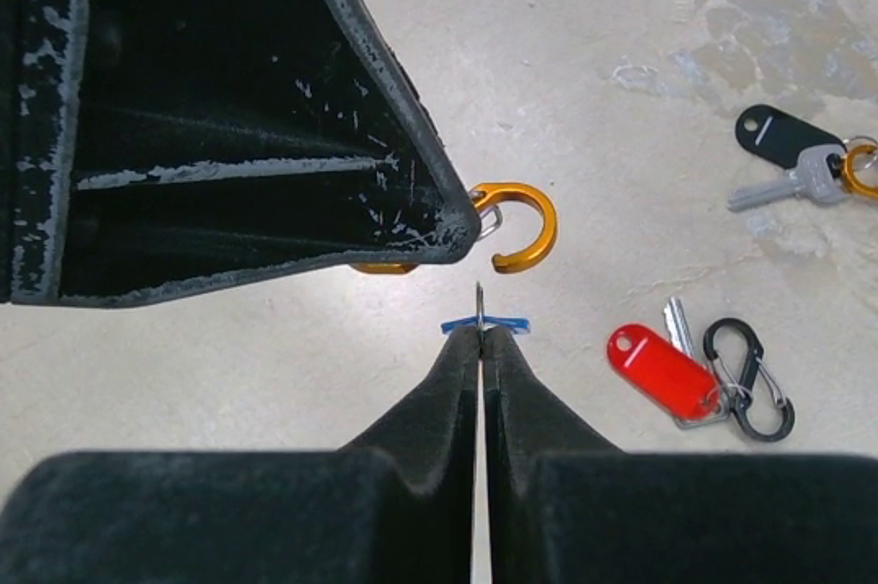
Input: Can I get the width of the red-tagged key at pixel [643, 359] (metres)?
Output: 0.022 metres.
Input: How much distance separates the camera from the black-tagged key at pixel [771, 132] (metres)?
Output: 0.276 metres.
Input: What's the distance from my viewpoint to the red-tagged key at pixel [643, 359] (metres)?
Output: 0.261 metres.
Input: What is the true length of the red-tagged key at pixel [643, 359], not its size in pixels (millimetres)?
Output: 50 millimetres.
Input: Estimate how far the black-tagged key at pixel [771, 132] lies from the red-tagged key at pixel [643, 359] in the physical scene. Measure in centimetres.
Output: 11.4 centimetres.
